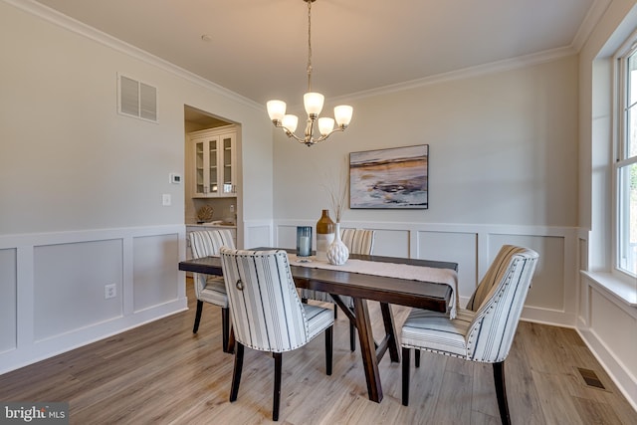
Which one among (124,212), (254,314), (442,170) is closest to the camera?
(254,314)

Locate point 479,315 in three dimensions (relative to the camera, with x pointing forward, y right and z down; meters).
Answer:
(1.52, 0.80, 0.51)

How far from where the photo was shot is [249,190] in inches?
161

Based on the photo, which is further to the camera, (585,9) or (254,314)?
(585,9)

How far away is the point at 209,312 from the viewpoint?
10.6 feet

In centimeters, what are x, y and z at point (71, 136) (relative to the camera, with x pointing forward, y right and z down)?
(237, -193, -59)

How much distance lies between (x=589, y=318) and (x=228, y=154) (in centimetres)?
456

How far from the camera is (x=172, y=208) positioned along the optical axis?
3.17 m

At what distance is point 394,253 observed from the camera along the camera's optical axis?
11.9 feet

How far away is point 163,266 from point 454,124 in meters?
3.38

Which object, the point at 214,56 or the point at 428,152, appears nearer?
the point at 214,56

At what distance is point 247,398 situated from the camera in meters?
1.80

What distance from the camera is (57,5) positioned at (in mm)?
2166

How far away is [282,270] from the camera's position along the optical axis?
4.93ft

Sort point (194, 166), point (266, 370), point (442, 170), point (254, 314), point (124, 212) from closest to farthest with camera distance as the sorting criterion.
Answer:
1. point (254, 314)
2. point (266, 370)
3. point (124, 212)
4. point (442, 170)
5. point (194, 166)

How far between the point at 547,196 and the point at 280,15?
9.25ft

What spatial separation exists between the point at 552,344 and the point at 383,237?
182 cm

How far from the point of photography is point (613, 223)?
229 cm

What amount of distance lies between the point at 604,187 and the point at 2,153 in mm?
4345

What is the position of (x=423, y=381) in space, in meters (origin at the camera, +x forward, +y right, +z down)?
(1.97, 0.68, 1.09)

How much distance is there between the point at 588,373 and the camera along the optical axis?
2.03 meters

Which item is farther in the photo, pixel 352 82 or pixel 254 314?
pixel 352 82

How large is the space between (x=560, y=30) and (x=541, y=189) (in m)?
1.32
